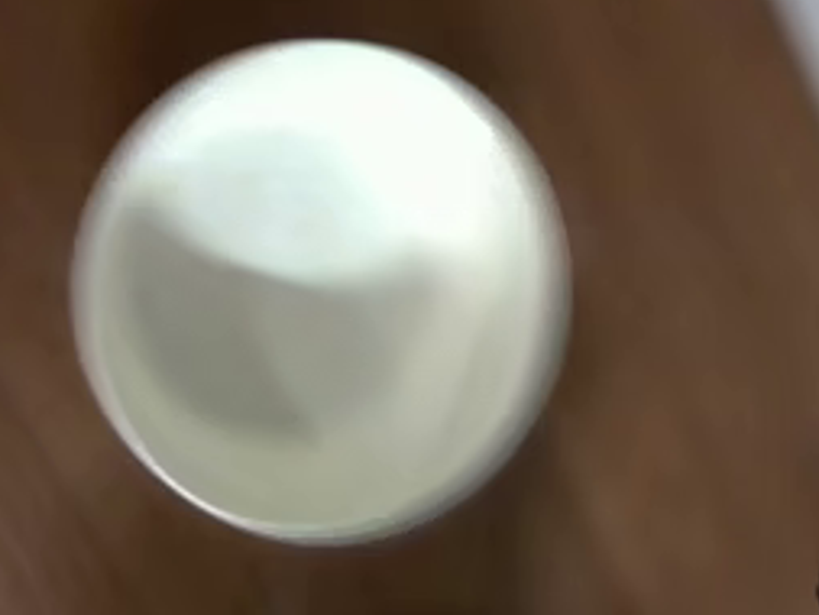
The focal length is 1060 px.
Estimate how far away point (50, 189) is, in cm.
28.1
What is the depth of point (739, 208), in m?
0.356
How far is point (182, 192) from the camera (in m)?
0.287
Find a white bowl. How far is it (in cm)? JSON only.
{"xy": [322, 270], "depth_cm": 30.0}
